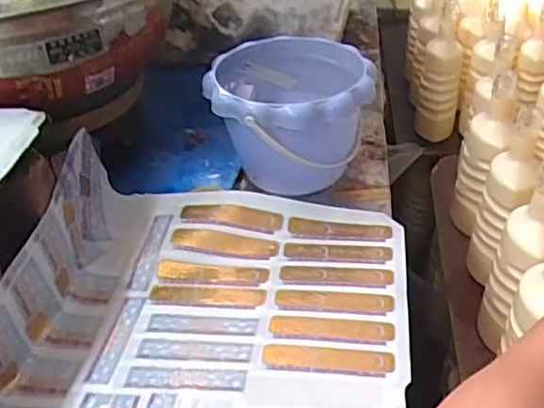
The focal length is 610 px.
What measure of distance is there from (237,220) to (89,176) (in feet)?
0.43

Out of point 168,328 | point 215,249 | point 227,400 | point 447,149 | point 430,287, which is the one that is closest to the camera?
point 227,400

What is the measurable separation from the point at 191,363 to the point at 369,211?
0.731 ft

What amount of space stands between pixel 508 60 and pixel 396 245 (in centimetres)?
58.2

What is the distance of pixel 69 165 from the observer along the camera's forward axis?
508 mm

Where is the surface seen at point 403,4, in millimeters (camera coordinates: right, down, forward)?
(432, -656, 1987)

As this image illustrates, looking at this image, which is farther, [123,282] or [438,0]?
[438,0]

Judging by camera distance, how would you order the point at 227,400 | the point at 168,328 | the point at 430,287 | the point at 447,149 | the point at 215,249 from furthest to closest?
the point at 447,149 > the point at 430,287 > the point at 215,249 > the point at 168,328 > the point at 227,400

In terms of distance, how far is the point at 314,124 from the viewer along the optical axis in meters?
0.52

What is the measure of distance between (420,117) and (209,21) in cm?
54.5

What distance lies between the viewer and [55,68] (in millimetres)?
486

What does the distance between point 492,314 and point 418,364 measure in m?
0.33

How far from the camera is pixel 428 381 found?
1.03m

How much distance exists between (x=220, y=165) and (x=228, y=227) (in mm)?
103

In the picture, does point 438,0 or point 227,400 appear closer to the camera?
point 227,400

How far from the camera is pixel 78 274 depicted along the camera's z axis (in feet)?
1.68

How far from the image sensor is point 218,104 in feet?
1.74

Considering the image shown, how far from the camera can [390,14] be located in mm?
1962

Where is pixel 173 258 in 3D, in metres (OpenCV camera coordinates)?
(-0.083, 0.046, 0.527)

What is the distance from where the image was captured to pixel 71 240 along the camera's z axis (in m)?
0.50

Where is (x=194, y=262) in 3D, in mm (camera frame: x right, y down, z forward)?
(-64, 49, 524)

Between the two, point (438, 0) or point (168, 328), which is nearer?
point (168, 328)

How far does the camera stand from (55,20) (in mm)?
464
